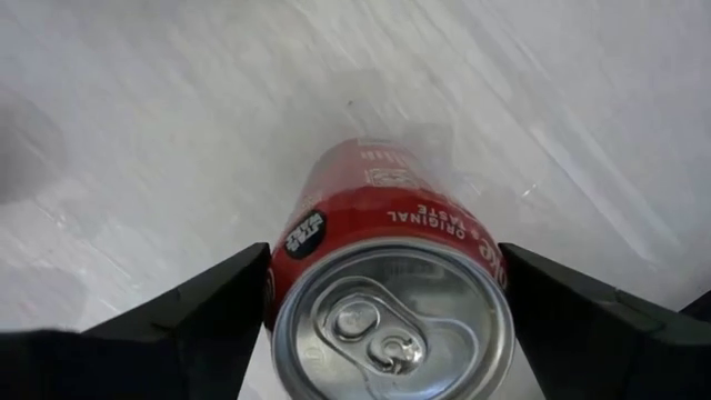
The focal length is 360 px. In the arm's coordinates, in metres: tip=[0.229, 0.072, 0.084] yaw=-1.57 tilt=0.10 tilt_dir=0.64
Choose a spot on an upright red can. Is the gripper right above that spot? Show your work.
Upright red can: at (390, 277)
Where the gripper would land: (390, 262)
Gap right in the image ≈ -0.001 m
Gap up in the image ≈ 0.009 m, ignoring height (the point only appears below the landing spot because of the viewpoint)
Image right, in the arm's axes = (cos(yaw), sin(yaw)) = (cos(-1.57), sin(-1.57)) = (0.001, -1.000)
Image up, in the arm's axes = (-sin(yaw), cos(yaw)) = (1.000, 0.001)
Move = gap right × image right + gap up × image up = -0.001 × (0.001, -1.000) + 0.009 × (1.000, 0.001) = (0.009, 0.001) m
Target = tip + move = (0.229, 0.072) + (0.009, 0.001) = (0.238, 0.073) m
Length of the move = √(0.009² + 0.001²) = 0.009 m
Lined up (within 0.02 m)? 0.009 < 0.02, so yes
